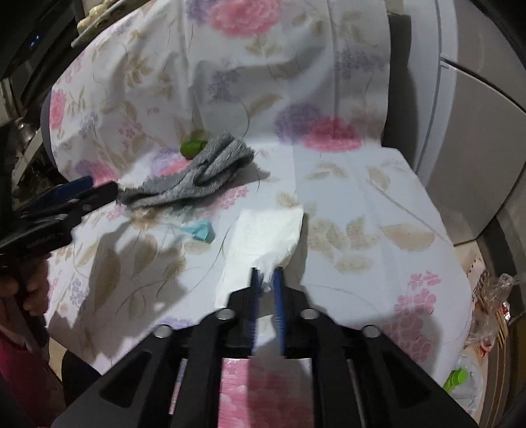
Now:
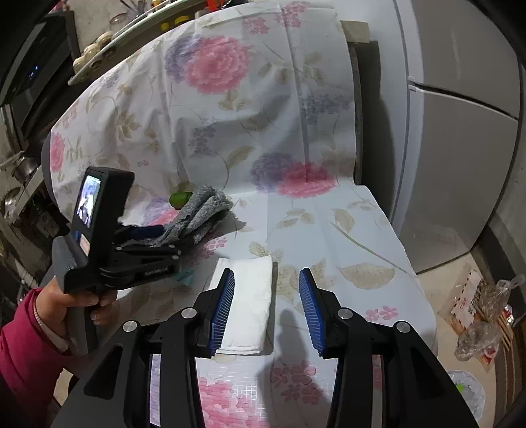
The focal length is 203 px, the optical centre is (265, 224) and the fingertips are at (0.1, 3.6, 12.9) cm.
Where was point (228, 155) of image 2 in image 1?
[250, 103]
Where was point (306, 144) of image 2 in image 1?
[336, 99]
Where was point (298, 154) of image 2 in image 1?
[327, 108]
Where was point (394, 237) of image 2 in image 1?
[430, 202]
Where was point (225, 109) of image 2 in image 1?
[252, 53]
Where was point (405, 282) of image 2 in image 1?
[444, 249]
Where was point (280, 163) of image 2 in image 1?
[307, 115]
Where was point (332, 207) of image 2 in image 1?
[365, 164]
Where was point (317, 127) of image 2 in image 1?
[350, 83]
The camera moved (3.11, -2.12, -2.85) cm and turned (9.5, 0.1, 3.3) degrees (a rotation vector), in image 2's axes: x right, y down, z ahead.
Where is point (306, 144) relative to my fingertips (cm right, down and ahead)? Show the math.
Same point in image 1: (336, 99)
Lens distortion: too large to triangulate
Depth by eye ≈ 30.0 cm
Right of the camera ≈ 6.5 cm
Down from the camera ≈ -12.7 cm
Offset = (right, down, depth) - fingertips = (6.5, -12.7, 30.0) - (0.1, 3.6, 12.9) = (6.4, -16.3, 17.1) cm
Between the fingers? no
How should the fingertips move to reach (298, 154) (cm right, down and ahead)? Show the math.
Same point in image 1: (327, 108)
Lens distortion: too large to triangulate
Depth by eye ≈ 31.4 cm
Right of the camera ≈ 5.4 cm
Down from the camera ≈ -11.4 cm
Offset = (right, down, depth) - fingertips = (5.4, -11.4, 31.4) - (0.1, 3.6, 12.9) = (5.3, -15.0, 18.5) cm
Between the fingers? no
